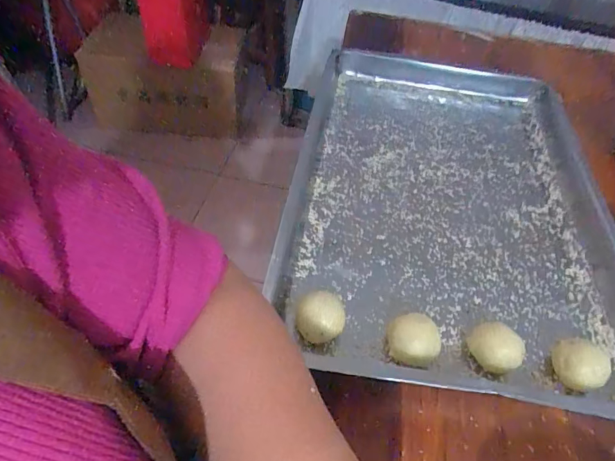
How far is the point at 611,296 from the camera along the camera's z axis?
448 millimetres

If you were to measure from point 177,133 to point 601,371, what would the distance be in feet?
1.569

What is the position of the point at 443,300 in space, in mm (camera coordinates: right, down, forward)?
(150, 77, 455)

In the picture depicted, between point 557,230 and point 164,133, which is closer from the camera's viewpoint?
point 164,133

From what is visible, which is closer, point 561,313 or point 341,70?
point 561,313

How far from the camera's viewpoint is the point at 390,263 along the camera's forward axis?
48.8cm

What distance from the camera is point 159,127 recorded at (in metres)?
0.441

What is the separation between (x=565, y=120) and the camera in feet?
2.163

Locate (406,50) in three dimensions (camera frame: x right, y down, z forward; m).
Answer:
(0.245, -0.444, 1.028)

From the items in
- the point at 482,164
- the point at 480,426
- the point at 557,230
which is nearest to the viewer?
the point at 480,426

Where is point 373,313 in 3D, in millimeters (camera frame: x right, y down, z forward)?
(70, 87, 439)

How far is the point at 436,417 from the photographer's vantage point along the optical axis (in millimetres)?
370

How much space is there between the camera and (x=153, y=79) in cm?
40.7

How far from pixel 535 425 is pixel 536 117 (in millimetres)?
501

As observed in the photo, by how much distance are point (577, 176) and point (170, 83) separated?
55.1 centimetres

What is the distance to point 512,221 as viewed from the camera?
0.539 m

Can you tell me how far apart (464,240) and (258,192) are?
10.31 inches

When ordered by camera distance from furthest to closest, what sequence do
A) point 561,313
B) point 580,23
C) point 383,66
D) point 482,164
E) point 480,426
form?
point 580,23
point 383,66
point 482,164
point 561,313
point 480,426

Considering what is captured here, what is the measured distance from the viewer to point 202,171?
0.489 metres

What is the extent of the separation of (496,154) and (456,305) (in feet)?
0.986

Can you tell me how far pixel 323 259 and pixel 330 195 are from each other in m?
0.109

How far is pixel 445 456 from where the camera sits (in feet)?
1.174

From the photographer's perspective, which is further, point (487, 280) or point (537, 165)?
point (537, 165)
